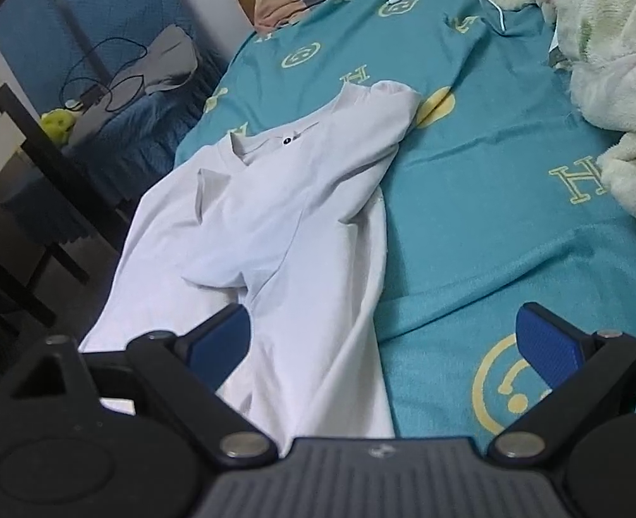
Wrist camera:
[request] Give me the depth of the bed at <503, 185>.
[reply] Its depth is about 36.4 centimeters.
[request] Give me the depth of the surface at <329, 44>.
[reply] Its depth is about 72.2 centimeters.
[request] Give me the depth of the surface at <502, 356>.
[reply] Its depth is about 27.3 centimeters.
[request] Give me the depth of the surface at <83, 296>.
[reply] Its depth is about 149.8 centimeters.
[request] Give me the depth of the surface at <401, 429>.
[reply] Its depth is about 27.2 centimeters.
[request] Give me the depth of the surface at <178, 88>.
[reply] Its depth is about 105.6 centimeters.
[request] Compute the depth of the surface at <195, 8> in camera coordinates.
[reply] It's roughly 125.2 centimeters from the lens.
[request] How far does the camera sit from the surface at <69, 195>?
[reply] Looks like 92.1 centimeters.
